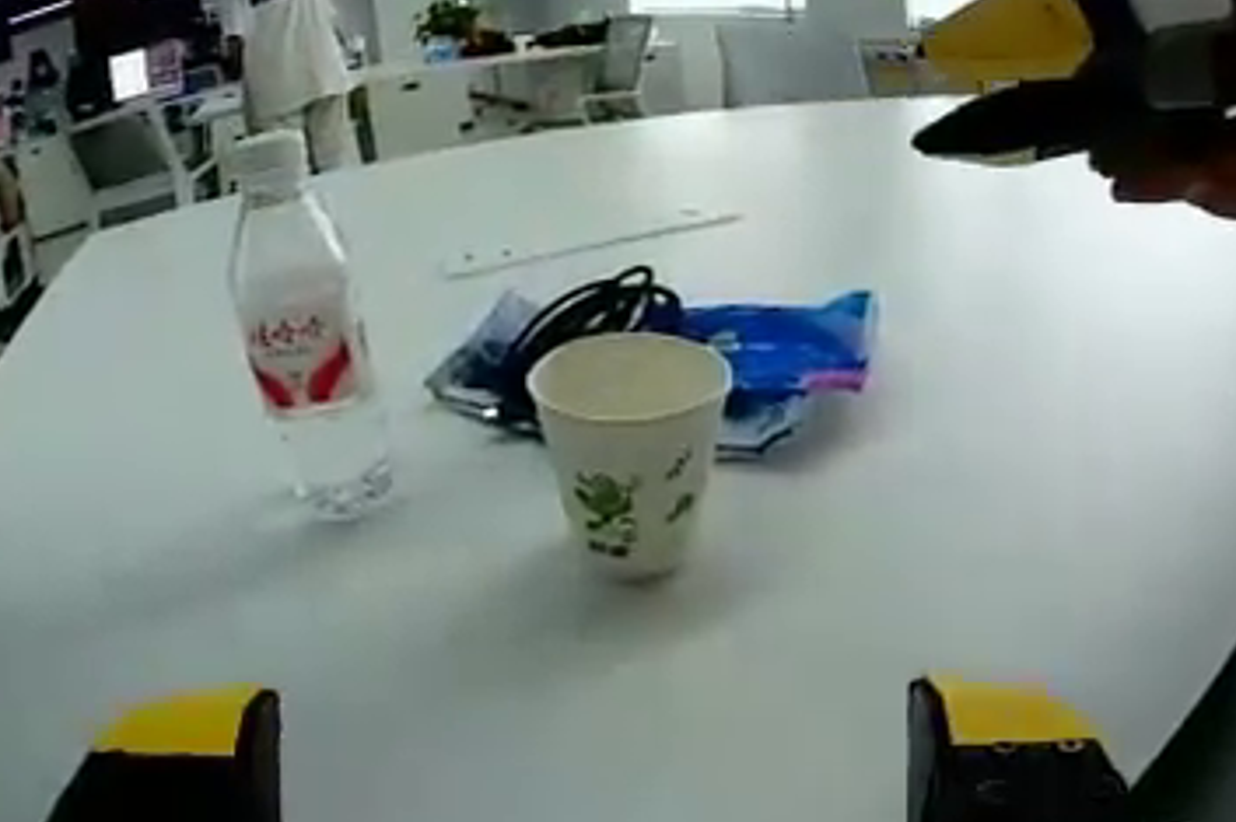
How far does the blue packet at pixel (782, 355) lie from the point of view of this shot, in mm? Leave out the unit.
387
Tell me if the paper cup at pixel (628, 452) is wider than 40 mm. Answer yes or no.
Yes.
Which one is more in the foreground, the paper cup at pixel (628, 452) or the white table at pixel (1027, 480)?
paper cup
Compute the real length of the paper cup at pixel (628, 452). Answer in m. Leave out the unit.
0.097
